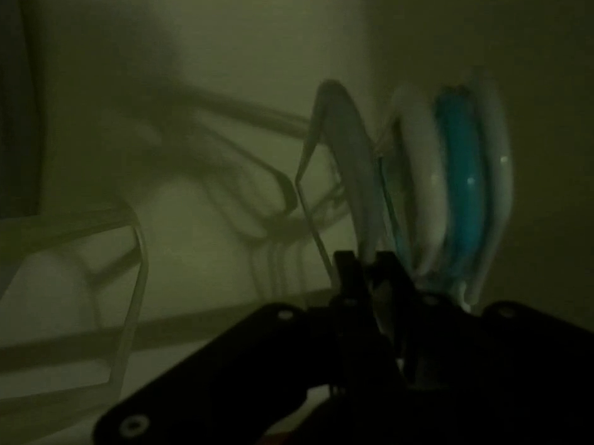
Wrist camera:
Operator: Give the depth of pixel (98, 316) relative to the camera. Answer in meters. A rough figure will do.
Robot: Its depth is about 0.58 m.
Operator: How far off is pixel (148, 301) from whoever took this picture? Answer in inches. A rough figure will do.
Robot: Pixel (148, 301) sits about 23 in away.
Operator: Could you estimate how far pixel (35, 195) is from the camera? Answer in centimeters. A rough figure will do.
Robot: I'd say 53 cm.
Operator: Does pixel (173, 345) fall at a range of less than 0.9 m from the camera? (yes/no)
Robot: Yes.
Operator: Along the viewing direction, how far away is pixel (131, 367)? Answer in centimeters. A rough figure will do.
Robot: 59 cm or so.
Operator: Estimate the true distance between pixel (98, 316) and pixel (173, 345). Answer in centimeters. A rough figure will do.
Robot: Best guess: 10 cm.
